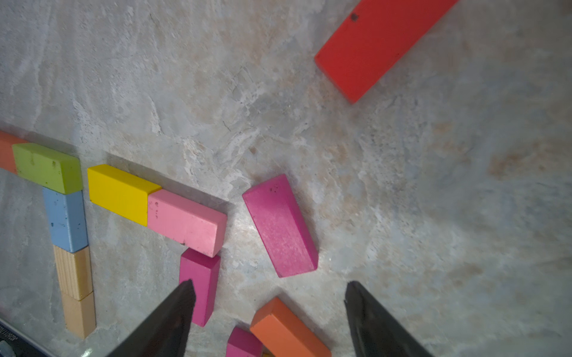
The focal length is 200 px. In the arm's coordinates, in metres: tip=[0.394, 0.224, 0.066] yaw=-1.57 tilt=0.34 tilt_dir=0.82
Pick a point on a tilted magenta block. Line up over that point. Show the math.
Tilted magenta block: at (279, 225)
Going straight down, the gripper lands at: (289, 248)
Gap right in the image ≈ -0.006 m
Gap up in the image ≈ 0.015 m
Image right, in the arm's axes = (cos(yaw), sin(yaw)) = (cos(-1.57), sin(-1.57)) = (0.001, -1.000)
Image up, in the arm's axes = (-sin(yaw), cos(yaw)) = (1.000, 0.001)
Move = gap right × image right + gap up × image up = -0.006 × (0.001, -1.000) + 0.015 × (1.000, 0.001) = (0.015, 0.006) m
Goal = tip + move = (0.394, 0.224) + (0.015, 0.006) = (0.409, 0.230) m
Length of the move = √(0.015² + 0.006²) = 0.016 m
Lined up already (within 0.02 m)? 0.016 < 0.02, so yes
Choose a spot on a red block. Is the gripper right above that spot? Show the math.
Red block: at (377, 43)
Going straight down, the gripper lands at: (289, 248)
Gap right in the image ≈ 0.040 m
Gap up in the image ≈ 0.108 m
Image right, in the arm's axes = (cos(yaw), sin(yaw)) = (cos(-1.57), sin(-1.57)) = (0.001, -1.000)
Image up, in the arm's axes = (-sin(yaw), cos(yaw)) = (1.000, 0.001)
Move = gap right × image right + gap up × image up = 0.040 × (0.001, -1.000) + 0.108 × (1.000, 0.001) = (0.108, -0.040) m
Goal = tip + move = (0.394, 0.224) + (0.108, -0.040) = (0.502, 0.184) m
Length of the move = √(0.108² + (-0.040)²) = 0.115 m
Lined up (within 0.02 m)? 0.115 ≥ 0.02, so no
